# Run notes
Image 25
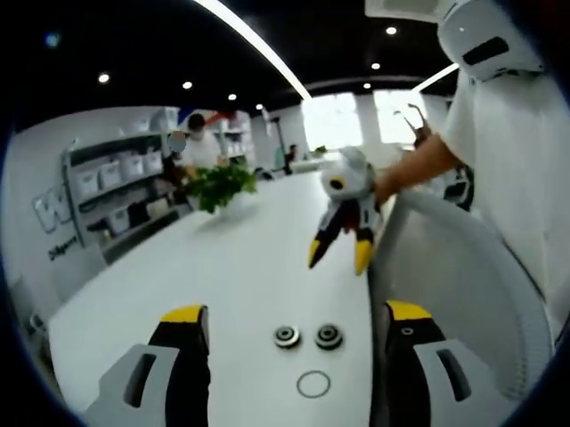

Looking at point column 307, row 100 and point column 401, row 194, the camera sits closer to point column 401, row 194.
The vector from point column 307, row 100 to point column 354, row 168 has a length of 5.3m.
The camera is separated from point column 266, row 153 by 5.0m.
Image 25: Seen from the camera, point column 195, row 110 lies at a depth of 2.9m.
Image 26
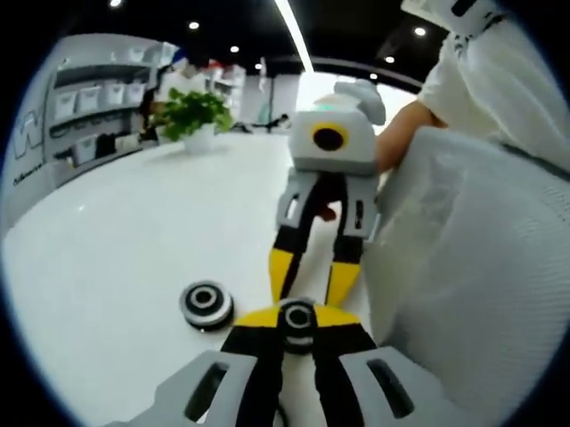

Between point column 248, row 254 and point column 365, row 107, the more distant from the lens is point column 248, row 254.
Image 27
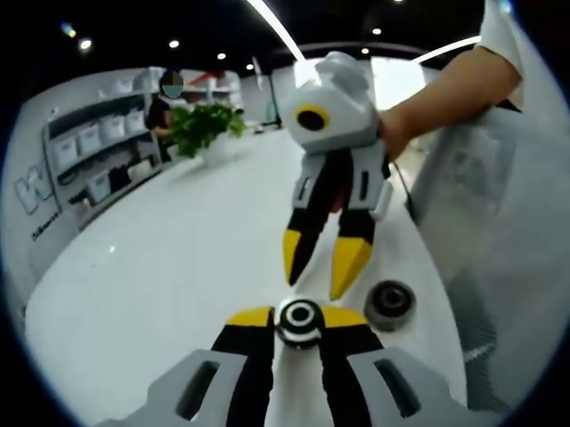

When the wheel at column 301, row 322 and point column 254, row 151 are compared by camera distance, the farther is point column 254, row 151.
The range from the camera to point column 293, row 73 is 3.9m.
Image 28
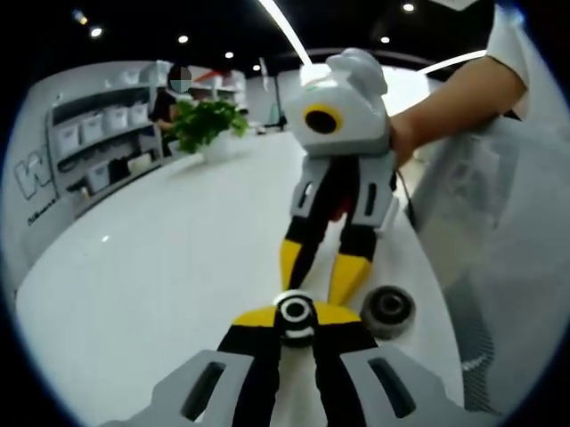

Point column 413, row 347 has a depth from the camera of 0.1m.
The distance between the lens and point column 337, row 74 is 0.1m.
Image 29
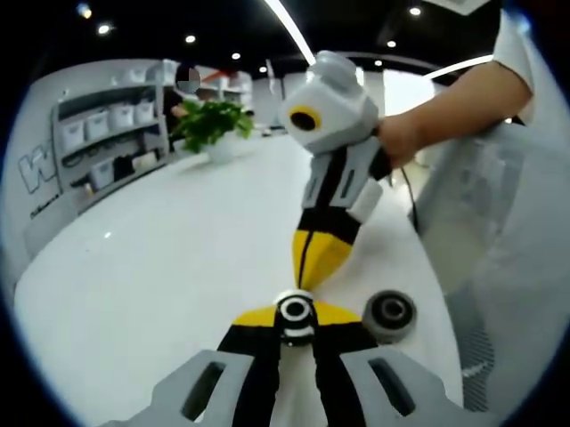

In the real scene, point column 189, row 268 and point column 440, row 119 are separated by 0.3m, point to point.
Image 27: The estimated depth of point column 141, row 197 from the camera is 0.6m.
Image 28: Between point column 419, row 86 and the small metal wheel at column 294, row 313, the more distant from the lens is point column 419, row 86.
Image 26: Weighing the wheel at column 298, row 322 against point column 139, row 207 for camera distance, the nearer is the wheel at column 298, row 322.
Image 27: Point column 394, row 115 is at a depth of 0.2m.
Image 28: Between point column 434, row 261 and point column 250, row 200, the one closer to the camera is point column 434, row 261.
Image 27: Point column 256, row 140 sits 1.2m from the camera.
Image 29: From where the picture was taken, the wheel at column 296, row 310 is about 0.1m away.
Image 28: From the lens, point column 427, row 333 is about 0.1m away.
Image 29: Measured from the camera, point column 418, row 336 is 0.1m away.
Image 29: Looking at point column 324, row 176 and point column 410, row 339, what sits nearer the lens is point column 410, row 339.
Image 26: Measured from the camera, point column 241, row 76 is 3.5m away.
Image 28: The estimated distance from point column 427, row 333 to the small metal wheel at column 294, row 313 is 0.1m.
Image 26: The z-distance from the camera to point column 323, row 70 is 3.8m.
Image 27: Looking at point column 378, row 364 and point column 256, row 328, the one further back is point column 256, row 328.
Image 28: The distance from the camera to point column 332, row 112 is 0.1m.
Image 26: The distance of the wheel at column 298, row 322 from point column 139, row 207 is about 0.3m.
